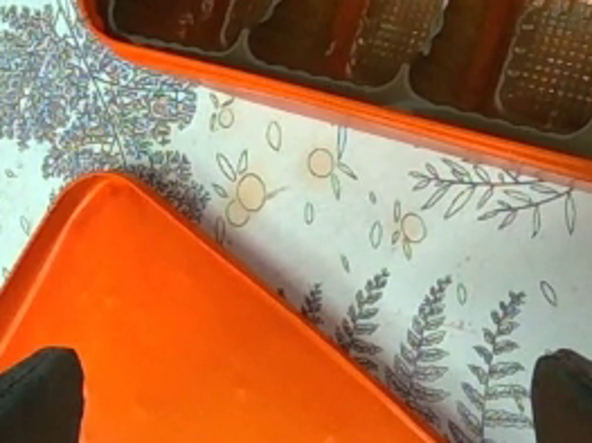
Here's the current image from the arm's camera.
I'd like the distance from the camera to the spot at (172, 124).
30.3 centimetres.

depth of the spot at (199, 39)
26.8 centimetres.

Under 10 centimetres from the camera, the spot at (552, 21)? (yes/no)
No.

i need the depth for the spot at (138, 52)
23.5 centimetres.

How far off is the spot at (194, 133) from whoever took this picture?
29.8 centimetres.

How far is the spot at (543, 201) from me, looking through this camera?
24.4 centimetres.

